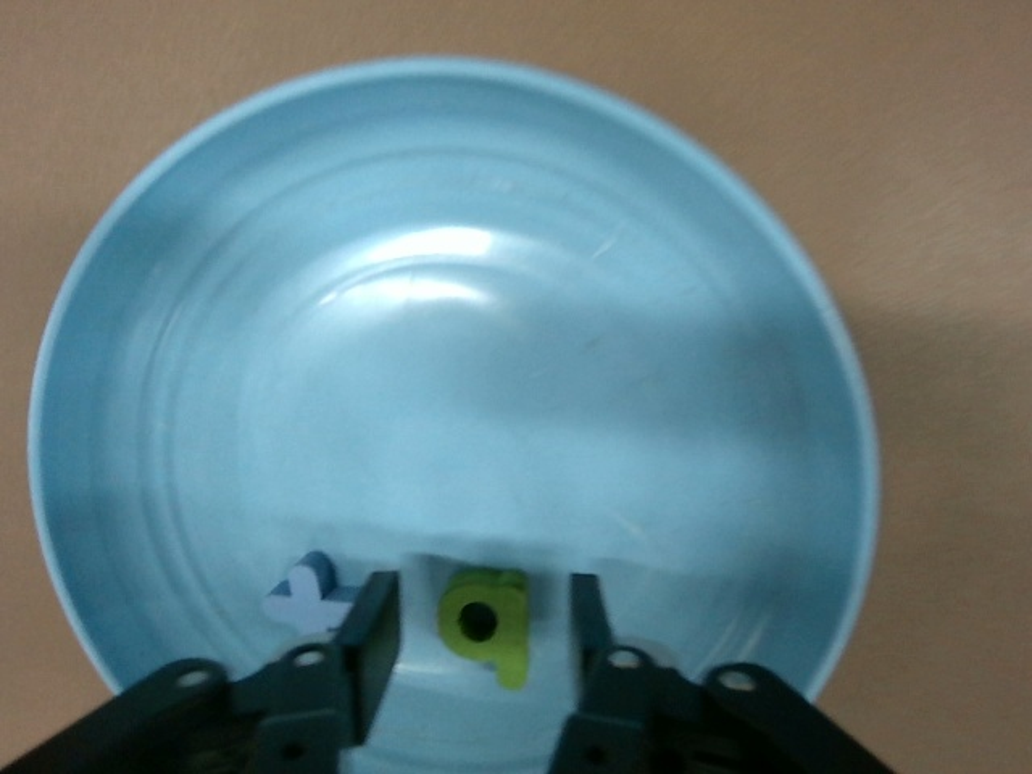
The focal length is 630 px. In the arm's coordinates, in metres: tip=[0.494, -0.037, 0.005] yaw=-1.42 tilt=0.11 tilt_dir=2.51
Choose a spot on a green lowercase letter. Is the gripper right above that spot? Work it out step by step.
Green lowercase letter: at (487, 623)
Going straight down, the gripper lands at: (482, 626)
Gap right in the image ≈ 0.000 m
Gap up in the image ≈ -0.001 m
Image right, in the arm's axes = (cos(yaw), sin(yaw)) = (cos(-1.42), sin(-1.42)) = (0.150, -0.989)
Image up, in the arm's axes = (-sin(yaw), cos(yaw)) = (0.989, 0.150)
Move = gap right × image right + gap up × image up = 0.000 × (0.150, -0.989) + (-0.001) × (0.989, 0.150) = (-0.001, 0.000) m
Target = tip + move = (0.494, -0.037) + (-0.001, 0.000) = (0.493, -0.037) m
Distance to move = √((-0.001)² + 0.000²) = 0.001 m
Lined up (within 0.02 m)? 0.001 < 0.02, so yes
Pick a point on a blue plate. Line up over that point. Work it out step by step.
Blue plate: at (453, 323)
Going straight down, the gripper lands at: (482, 626)
Gap right in the image ≈ -0.006 m
Gap up in the image ≈ 0.081 m
Image right, in the arm's axes = (cos(yaw), sin(yaw)) = (cos(-1.42), sin(-1.42)) = (0.150, -0.989)
Image up, in the arm's axes = (-sin(yaw), cos(yaw)) = (0.989, 0.150)
Move = gap right × image right + gap up × image up = -0.006 × (0.150, -0.989) + 0.081 × (0.989, 0.150) = (0.079, 0.018) m
Target = tip + move = (0.494, -0.037) + (0.079, 0.018) = (0.573, -0.019) m
Distance to move = √(0.079² + 0.018²) = 0.081 m
Already lined up (within 0.02 m)? 0.081 ≥ 0.02, so no
